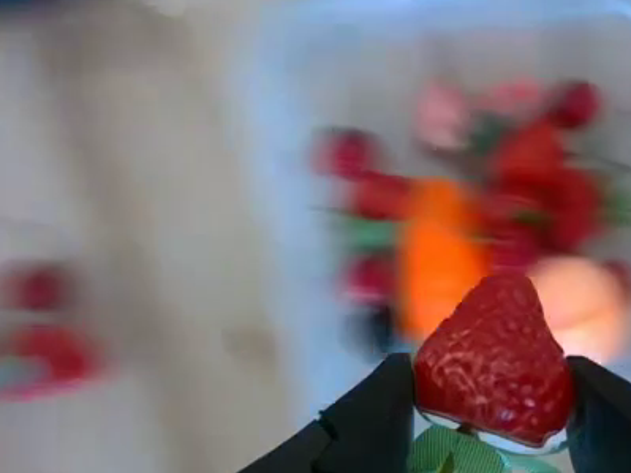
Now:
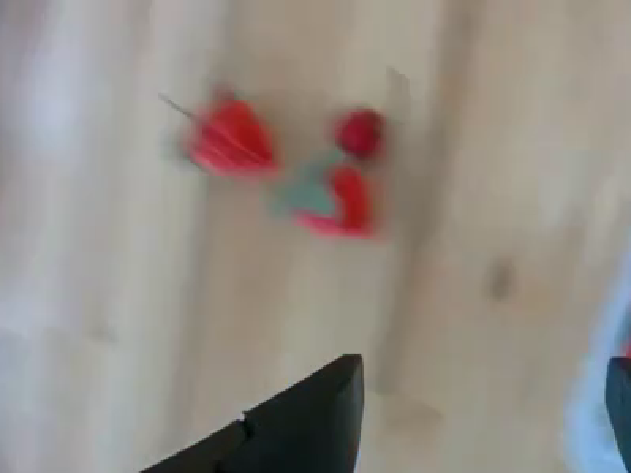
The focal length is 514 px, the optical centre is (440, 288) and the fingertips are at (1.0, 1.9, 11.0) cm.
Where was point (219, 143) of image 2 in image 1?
out of view
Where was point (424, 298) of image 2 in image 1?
[186, 398]
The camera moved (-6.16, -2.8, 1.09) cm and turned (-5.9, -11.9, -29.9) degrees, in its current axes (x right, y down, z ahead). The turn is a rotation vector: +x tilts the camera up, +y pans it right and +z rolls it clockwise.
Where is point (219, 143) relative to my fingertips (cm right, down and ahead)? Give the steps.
Same point in image 1: out of view, so can't triangulate
Depth by eye ≈ 21.9 cm
Right of the camera = (x - centre x) * depth / focal length = (219 - 440) * 21.9 / 514 = -9.4 cm
Down from the camera = (y - centre y) * depth / focal length = (143 - 288) * 21.9 / 514 = -6.2 cm
Offset = (right, down, depth) - fingertips = (-9.4, -6.2, 21.9) - (1.0, 1.9, 11.0) = (-10.4, -8.1, 10.9) cm
Is that point where the fingertips would close? no
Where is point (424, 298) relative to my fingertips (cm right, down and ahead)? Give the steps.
Same point in image 1: (186, 398)
Lens distortion: small
With the camera's turn undone = (186, 398) rotated by (5.9, 11.9, 29.9) degrees = (299, 236)
Disparity in x = 299 - 424 = -125 px
Pixels from centre = 299 - 440 = -141 px
Depth = (focal length * move right - pixels from centre * move ahead) / disparity = (514 * (-6.16) - (-141) * 1.09) / (-125) = (-3166.24 - (-153.69)) / (-125) = -3012.55 / (-125) = 24.1 cm
Right of the camera = (x - centre x) * depth / focal length = (424 - 440) * 24.1 / 514 = -0.8 cm
Down from the camera = (y - centre y) * depth / focal length = (298 - 288) * 24.1 / 514 = 0.5 cm
Offset = (right, down, depth) - fingertips = (-0.8, 0.5, 24.1) - (1.0, 1.9, 11.0) = (-1.8, -1.4, 13.1) cm
Is that point where the fingertips would close? no
